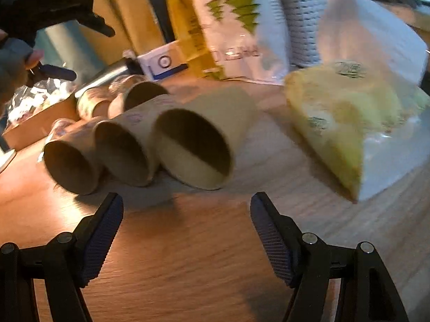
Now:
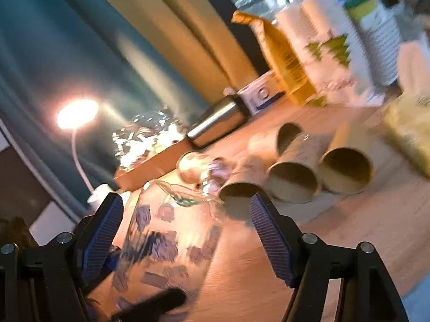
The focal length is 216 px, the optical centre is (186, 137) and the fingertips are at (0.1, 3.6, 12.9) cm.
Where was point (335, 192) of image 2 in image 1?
[181, 181]
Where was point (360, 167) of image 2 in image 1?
[217, 149]
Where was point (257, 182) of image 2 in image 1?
[80, 145]
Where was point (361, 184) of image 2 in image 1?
[221, 177]
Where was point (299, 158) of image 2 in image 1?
[129, 119]
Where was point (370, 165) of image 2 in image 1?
[228, 147]
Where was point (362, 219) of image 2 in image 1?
[204, 230]
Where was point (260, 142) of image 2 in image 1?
[115, 102]
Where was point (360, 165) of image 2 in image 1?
[216, 146]
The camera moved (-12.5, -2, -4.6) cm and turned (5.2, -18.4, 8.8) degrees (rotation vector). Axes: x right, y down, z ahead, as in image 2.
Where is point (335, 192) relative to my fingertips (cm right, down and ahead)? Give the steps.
Same point in image 1: (181, 181)
Lens distortion: too large to triangulate
Estimated depth ≈ 21.8 cm
Right of the camera ≈ 18.7 cm
Down from the camera ≈ 7.0 cm
Offset = (right, down, depth) − fingertips = (18.7, 7.0, 21.8) − (0.1, 3.6, 12.9) = (18.6, 3.4, 8.9) cm
Between the fingers? no
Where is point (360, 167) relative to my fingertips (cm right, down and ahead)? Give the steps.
Same point in image 1: (217, 149)
Lens distortion: too large to triangulate
Estimated depth ≈ 20.2 cm
Right of the camera ≈ 21.5 cm
Down from the camera ≈ 3.8 cm
Offset = (right, down, depth) − fingertips = (21.5, 3.8, 20.2) − (0.1, 3.6, 12.9) = (21.4, 0.2, 7.3) cm
Between the fingers? no
